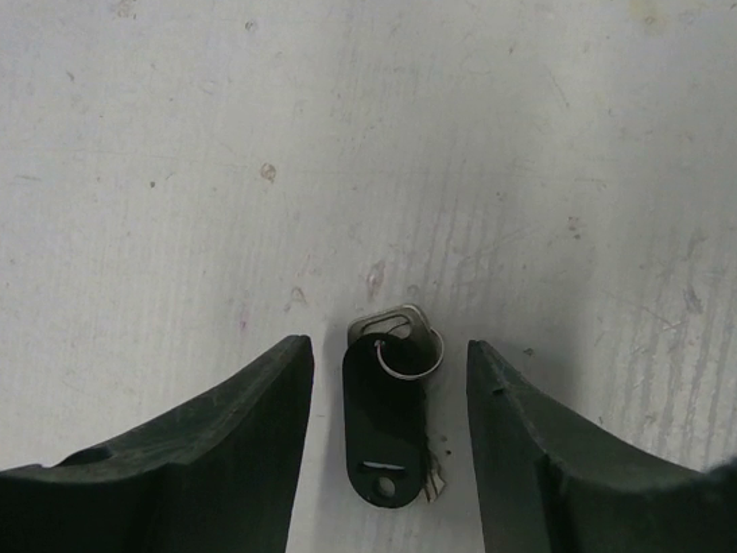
Operator: Between the spot at [86, 294] and the spot at [410, 162], which is further from where the shot was taken?
Options: the spot at [86, 294] | the spot at [410, 162]
Robot: the spot at [86, 294]
Operator: From where this photo was taken, how far away is the spot at [652, 247]?
Options: 0.096 m | 0.140 m
Robot: 0.140 m
Operator: The spot at [86, 294] is how far from the spot at [379, 219]?
Options: 0.187 m | 0.028 m | 0.053 m | 0.099 m
Robot: 0.099 m
Operator: The spot at [635, 207] is how far from the camera?
Options: 0.141 m | 0.208 m
Robot: 0.141 m
Operator: Say the depth of the spot at [24, 163].
Options: 0.398 m | 0.199 m
Robot: 0.199 m
Operator: The spot at [635, 207] is how far from the spot at [652, 247]?
Robot: 0.011 m.
